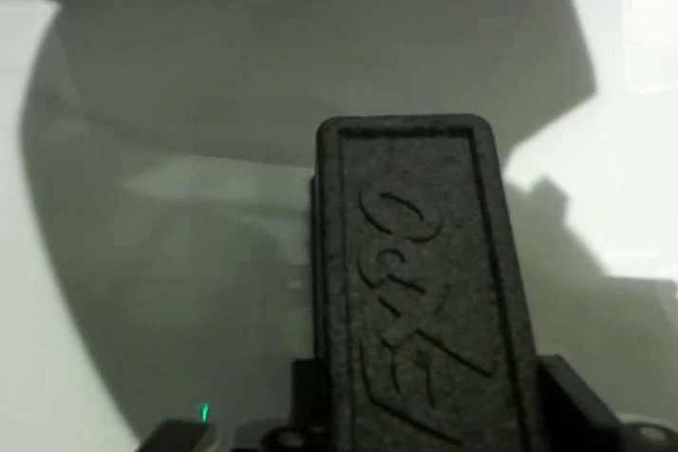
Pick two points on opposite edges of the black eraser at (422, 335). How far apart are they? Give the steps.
Physical size ~ 4.9 cm
Endpoints: (316, 356), (528, 316)
Apparent size = sqrt((528 - 316)**2 + (356 - 316)**2) = 216 px
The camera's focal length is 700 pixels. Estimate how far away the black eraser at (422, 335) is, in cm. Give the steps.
Distance from the camera = focal length * physical size / apparent size = 700 * 4.9 / 216 = 15.9 cm
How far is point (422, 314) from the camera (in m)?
0.16
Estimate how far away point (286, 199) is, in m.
0.23
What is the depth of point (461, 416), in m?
0.15
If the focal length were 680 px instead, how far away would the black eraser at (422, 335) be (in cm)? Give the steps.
Distance from the camera = focal length * physical size / apparent size = 680 * 4.9 / 216 = 15.4 cm
